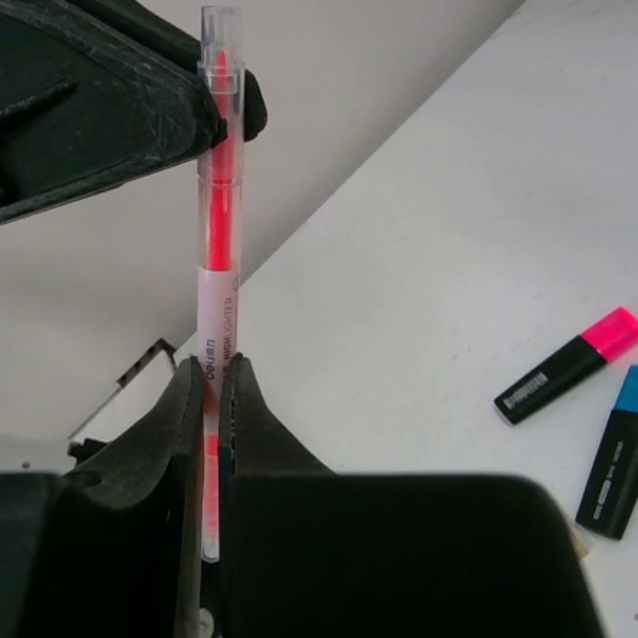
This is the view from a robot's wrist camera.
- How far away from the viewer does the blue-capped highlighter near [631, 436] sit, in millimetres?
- Depth: 324 mm.
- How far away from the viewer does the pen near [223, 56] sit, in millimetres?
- Depth: 113 mm.
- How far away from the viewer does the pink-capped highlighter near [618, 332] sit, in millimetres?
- Depth: 365 mm.
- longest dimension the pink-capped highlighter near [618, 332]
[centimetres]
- 10.3 cm.
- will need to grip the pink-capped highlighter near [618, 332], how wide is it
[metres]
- 0.024 m wide.
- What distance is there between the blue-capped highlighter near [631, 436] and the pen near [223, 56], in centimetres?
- It comes to 33.7 cm.
